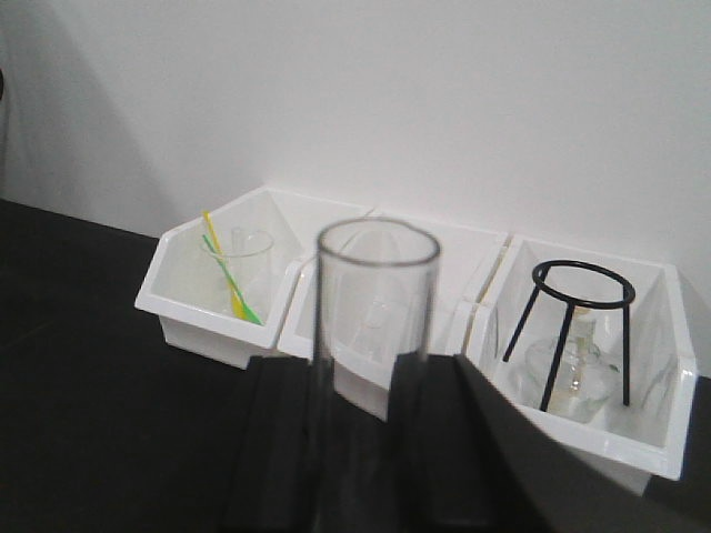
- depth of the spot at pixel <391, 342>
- The depth is 10.7 cm.
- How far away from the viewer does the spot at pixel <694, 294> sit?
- Its depth is about 55.0 cm.
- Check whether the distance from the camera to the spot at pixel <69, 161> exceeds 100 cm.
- no
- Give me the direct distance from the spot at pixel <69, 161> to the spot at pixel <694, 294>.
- Roughly 83.4 cm.
